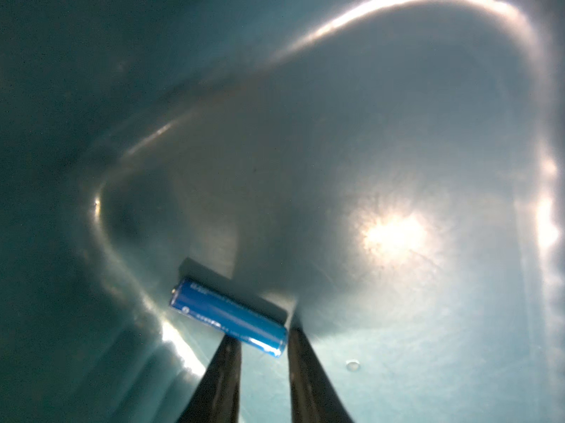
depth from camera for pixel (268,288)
Roughly 8.5 cm
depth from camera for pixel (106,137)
Roughly 6.7 cm
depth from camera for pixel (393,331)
Roughly 8.8 cm
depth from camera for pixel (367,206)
Roughly 6.9 cm
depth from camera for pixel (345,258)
Roughly 7.7 cm
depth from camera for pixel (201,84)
Roughly 6.0 cm
